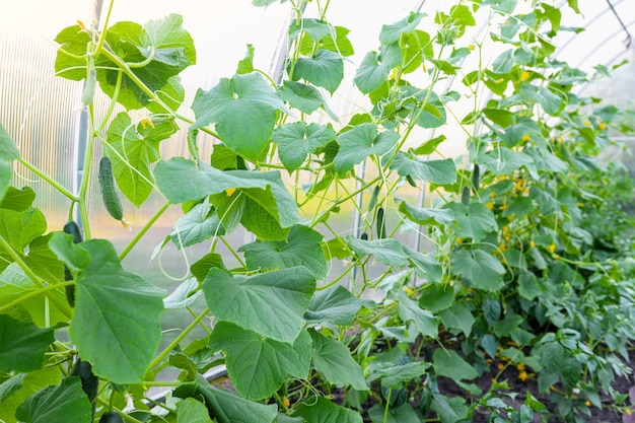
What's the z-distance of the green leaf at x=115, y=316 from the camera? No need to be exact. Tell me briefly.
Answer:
The green leaf at x=115, y=316 sits 96 centimeters from the camera.
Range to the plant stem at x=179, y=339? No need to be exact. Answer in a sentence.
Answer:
In camera coordinates, the plant stem at x=179, y=339 has a depth of 126 centimeters.
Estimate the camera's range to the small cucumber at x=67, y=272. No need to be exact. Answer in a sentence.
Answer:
In this image, the depth of the small cucumber at x=67, y=272 is roughly 107 centimeters.
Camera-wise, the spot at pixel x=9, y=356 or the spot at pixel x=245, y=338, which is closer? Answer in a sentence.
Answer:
Out of the spot at pixel x=9, y=356 and the spot at pixel x=245, y=338, closest to the camera is the spot at pixel x=9, y=356.
